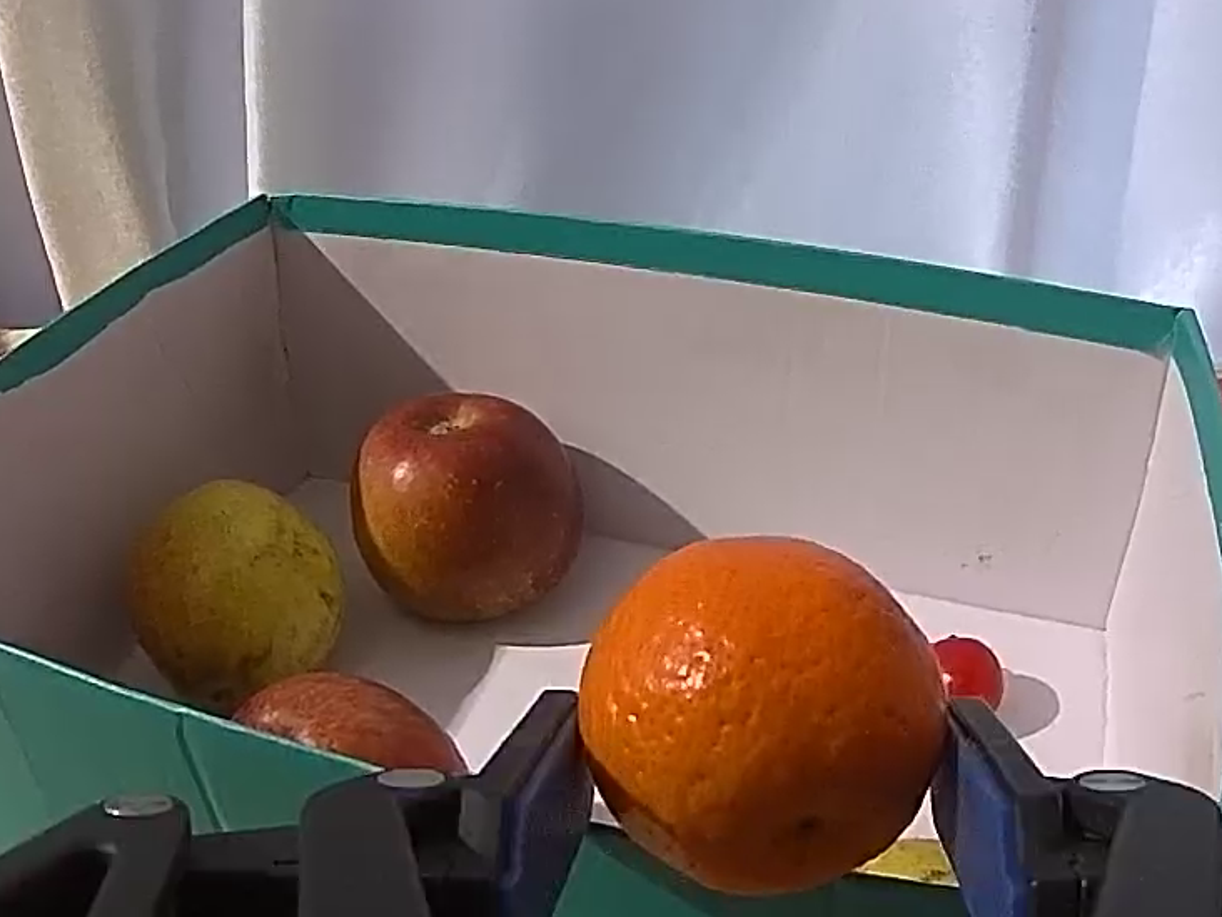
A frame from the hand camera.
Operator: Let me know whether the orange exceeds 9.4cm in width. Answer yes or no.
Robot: No.
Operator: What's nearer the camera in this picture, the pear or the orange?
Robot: The orange.
